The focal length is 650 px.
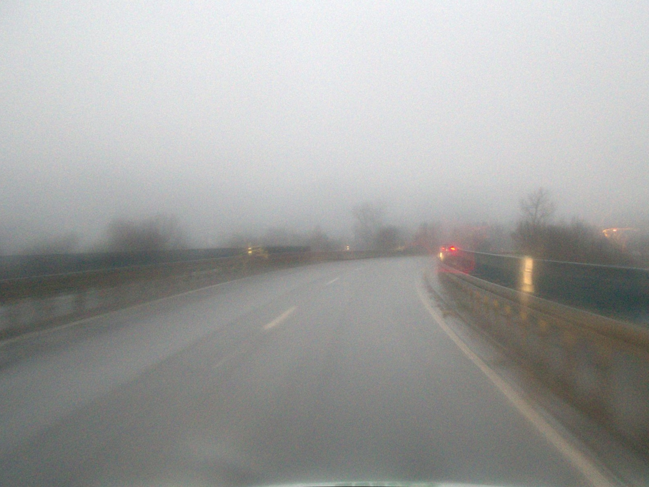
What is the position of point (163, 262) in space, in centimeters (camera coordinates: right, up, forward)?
(-557, -64, 2298)

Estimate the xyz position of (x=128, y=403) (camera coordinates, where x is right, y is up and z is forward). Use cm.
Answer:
(-185, -144, 629)

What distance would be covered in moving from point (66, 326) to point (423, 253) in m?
19.7

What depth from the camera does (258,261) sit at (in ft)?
101

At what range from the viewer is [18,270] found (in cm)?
1399

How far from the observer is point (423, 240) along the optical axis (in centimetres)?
2911

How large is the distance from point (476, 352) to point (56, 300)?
873cm

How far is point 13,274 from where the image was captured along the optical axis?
546 inches

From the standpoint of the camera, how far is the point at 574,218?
10241 mm

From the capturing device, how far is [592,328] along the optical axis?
7.28 m

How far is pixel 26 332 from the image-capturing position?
10.7 meters

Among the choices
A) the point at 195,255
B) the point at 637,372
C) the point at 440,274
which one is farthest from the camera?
the point at 440,274

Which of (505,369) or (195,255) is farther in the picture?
(195,255)

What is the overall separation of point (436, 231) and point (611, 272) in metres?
18.9

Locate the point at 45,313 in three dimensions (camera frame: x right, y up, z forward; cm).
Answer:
(-557, -133, 1334)

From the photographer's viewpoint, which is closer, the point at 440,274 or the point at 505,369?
the point at 505,369

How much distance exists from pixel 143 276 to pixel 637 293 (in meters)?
12.8

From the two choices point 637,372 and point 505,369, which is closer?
point 637,372

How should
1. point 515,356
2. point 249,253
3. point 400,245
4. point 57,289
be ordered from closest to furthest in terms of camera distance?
1. point 515,356
2. point 57,289
3. point 249,253
4. point 400,245

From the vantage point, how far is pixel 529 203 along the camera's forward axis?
1031 cm

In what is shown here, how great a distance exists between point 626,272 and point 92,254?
1335 cm

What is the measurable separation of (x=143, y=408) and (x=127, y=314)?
782 centimetres

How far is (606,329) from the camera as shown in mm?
7068
